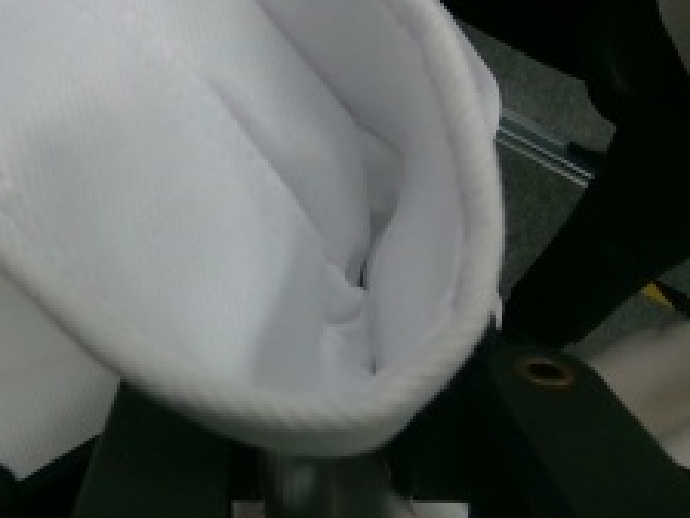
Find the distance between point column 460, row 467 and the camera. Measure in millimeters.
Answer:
The camera is 79 millimeters from point column 460, row 467.
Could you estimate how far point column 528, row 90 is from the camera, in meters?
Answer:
1.408 meters, roughly.
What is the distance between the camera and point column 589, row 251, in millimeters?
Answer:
It's about 477 millimeters away.
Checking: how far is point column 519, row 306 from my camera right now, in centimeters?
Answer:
That's 57.9 centimeters.
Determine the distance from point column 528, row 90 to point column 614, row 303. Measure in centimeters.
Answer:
~98.3 centimeters
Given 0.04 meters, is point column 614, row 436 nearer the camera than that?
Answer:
No
